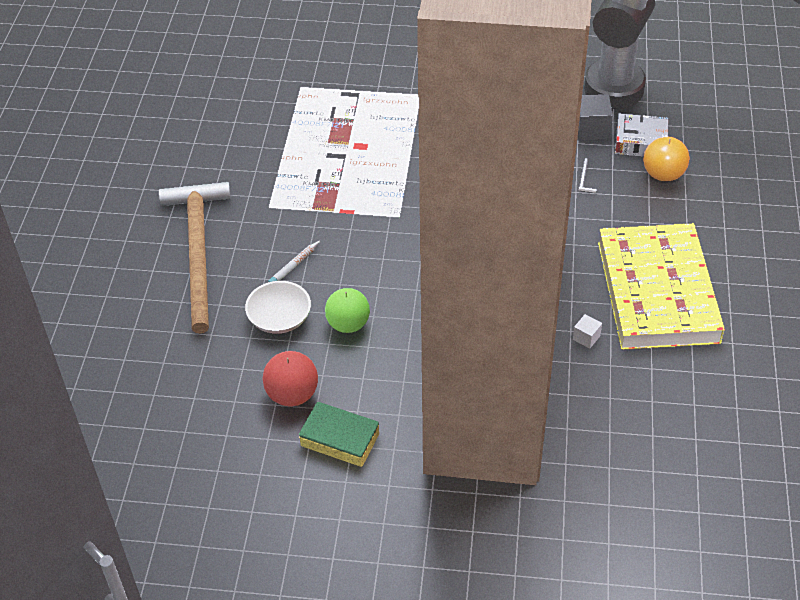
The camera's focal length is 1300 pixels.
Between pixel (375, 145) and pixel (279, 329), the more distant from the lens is pixel (375, 145).
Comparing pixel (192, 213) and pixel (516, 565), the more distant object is pixel (192, 213).
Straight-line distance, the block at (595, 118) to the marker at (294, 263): 0.56 m.
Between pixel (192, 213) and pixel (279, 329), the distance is 0.28 m.
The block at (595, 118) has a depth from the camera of 2.12 m.
